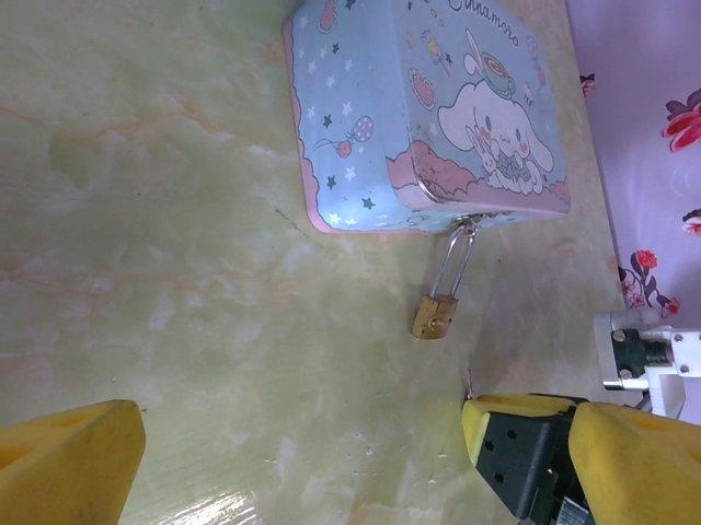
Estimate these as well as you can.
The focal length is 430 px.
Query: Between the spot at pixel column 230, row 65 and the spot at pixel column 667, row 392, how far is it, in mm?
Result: 269mm
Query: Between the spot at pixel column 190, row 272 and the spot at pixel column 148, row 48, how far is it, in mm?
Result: 97mm
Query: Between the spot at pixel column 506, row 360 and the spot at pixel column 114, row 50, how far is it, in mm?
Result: 325mm
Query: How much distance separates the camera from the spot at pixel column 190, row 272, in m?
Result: 0.178m
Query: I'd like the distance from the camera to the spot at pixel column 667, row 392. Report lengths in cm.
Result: 21.0cm
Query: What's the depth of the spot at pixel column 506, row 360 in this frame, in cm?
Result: 34.4cm
